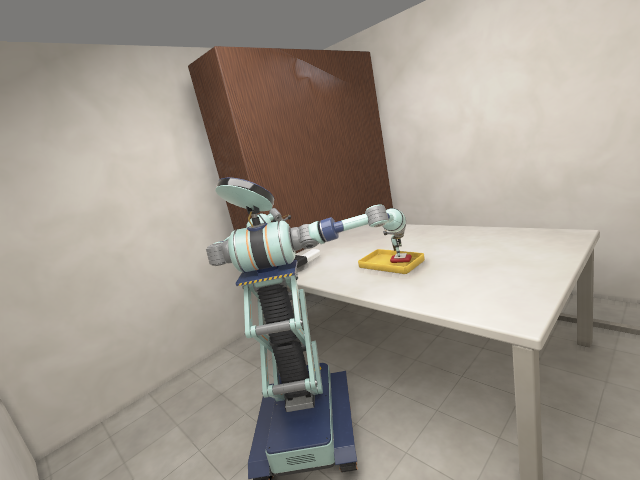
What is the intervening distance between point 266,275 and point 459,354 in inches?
58.16

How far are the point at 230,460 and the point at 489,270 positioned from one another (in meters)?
1.690

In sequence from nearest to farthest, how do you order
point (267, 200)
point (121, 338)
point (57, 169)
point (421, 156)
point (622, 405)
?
1. point (267, 200)
2. point (622, 405)
3. point (57, 169)
4. point (121, 338)
5. point (421, 156)

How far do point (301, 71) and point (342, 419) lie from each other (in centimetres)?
235.2

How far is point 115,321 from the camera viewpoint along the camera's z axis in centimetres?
240.1

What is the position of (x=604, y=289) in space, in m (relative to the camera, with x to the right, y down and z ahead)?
(2.090, 0.364, 2.535)

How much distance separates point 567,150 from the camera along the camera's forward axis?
241.2cm

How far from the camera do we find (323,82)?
275.4 centimetres

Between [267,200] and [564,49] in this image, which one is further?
[564,49]

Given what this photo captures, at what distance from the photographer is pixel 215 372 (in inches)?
104.88

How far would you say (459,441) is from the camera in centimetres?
169.0

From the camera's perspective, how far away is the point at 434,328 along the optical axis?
2.633 metres

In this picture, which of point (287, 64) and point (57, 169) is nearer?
point (57, 169)

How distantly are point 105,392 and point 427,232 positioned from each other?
2522mm

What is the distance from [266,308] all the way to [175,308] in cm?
132.7

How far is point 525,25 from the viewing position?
234.3 centimetres

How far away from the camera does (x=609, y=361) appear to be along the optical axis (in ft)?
6.491

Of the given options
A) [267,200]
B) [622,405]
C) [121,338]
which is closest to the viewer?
[267,200]

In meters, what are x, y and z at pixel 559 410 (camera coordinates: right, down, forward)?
(1.209, 0.860, 1.741)

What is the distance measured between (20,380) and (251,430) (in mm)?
1418

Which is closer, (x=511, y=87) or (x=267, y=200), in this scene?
(x=267, y=200)

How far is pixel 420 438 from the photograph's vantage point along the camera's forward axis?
1.749m

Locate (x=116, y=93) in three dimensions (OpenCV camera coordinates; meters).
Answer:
(-1.371, -0.987, 2.325)
